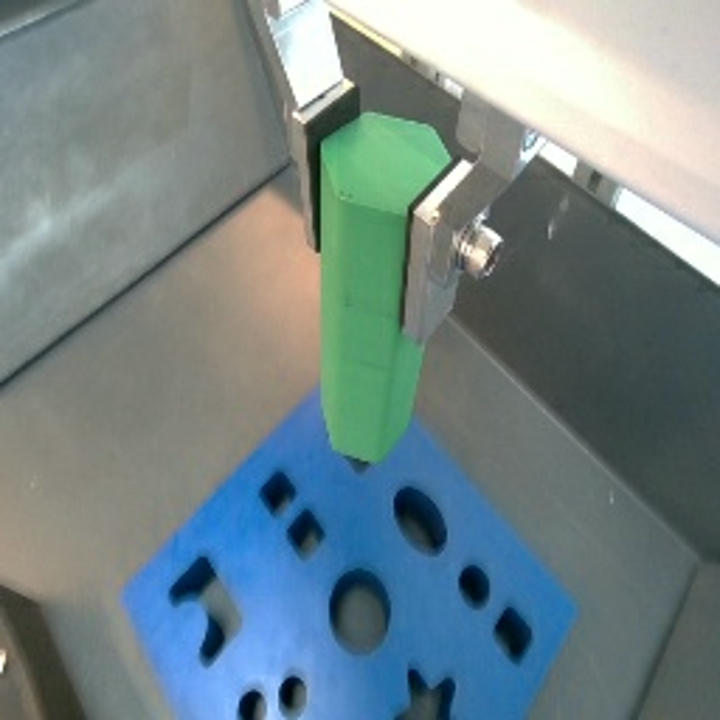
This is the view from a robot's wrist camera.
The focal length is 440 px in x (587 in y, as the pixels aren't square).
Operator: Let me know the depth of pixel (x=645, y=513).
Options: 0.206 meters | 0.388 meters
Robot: 0.388 meters
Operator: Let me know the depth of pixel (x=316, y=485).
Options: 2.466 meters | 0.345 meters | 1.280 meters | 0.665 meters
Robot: 0.345 meters
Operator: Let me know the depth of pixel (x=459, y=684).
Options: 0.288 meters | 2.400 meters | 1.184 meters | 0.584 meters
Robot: 0.288 meters
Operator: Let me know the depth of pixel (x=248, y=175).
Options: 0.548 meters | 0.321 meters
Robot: 0.548 meters
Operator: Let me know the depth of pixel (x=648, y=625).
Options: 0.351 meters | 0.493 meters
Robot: 0.351 meters
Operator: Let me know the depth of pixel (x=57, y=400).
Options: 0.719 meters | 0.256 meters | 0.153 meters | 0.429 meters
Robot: 0.429 meters
